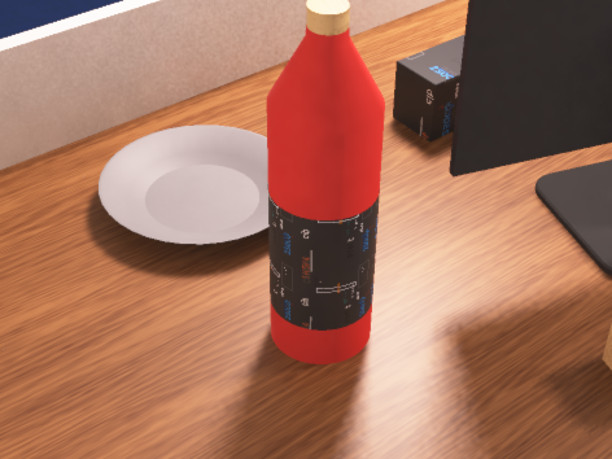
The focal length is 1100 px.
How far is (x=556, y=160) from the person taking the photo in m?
1.172

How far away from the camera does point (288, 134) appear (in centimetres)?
79.6

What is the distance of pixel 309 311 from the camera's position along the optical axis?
2.931ft

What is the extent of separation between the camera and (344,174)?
0.809m

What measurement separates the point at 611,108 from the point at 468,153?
0.475 feet

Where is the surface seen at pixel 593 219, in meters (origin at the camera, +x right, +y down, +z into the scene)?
(0.285, -0.010, 1.075)

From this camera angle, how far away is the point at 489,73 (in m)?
0.912

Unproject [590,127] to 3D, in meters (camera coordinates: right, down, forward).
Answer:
(0.260, -0.093, 0.992)

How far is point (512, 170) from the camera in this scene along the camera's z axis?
1.156 metres

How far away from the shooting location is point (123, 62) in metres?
1.176

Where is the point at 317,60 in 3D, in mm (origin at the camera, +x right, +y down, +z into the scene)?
(8, -118, 777)

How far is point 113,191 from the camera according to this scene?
3.569ft

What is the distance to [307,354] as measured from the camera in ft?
3.033
